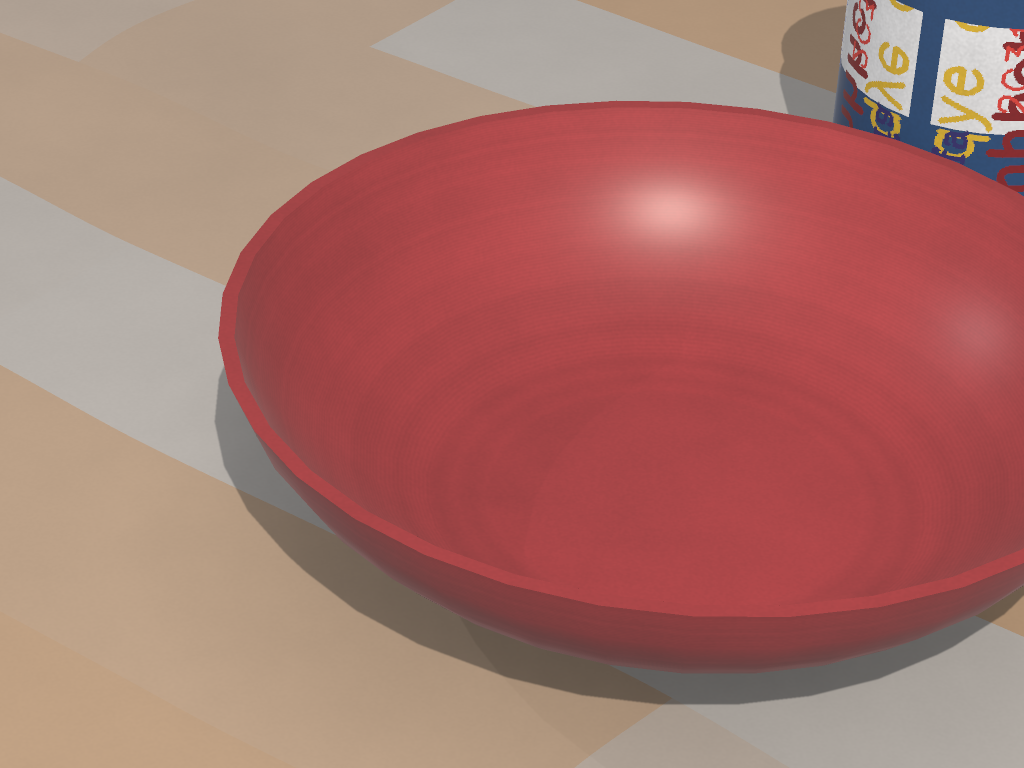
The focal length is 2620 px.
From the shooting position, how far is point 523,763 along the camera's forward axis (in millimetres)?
456

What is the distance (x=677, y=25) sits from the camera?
700 mm

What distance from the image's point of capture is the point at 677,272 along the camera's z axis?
56.4cm

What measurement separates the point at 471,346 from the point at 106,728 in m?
0.127

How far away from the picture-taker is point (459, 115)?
25.71 inches

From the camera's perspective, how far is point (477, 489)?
1.691 feet

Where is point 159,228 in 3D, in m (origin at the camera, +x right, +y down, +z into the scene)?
(-0.081, -0.036, 0.602)

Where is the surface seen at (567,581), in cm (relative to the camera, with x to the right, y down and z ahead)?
(1.0, 3.7, 49.2)

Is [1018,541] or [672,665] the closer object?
[672,665]

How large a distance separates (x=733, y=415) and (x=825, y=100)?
153 mm

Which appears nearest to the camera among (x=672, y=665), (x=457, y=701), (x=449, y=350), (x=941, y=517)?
(x=672, y=665)

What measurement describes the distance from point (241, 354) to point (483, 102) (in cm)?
19.3

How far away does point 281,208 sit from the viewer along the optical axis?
0.523 m

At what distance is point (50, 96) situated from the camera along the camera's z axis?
0.653m

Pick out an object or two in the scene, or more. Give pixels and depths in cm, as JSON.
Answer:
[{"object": "bowl", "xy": [652, 379], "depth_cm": 55.0}]

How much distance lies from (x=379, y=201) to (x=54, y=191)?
0.107 metres

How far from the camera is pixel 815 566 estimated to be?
1.638ft
